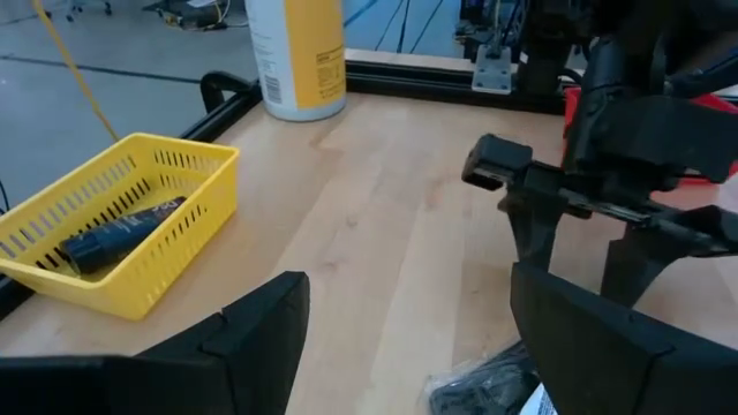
For the fingers to line up with the bottle located at [295, 27], the hand should shift 94 millimetres left.
From the hand camera's perspective, the bottle located at [295, 27] is offset from the gripper centerline by 107 millimetres up.
In the pointing direction, the distance still to close between the jaws and the bottle located at [295, 27] is 348 millimetres.
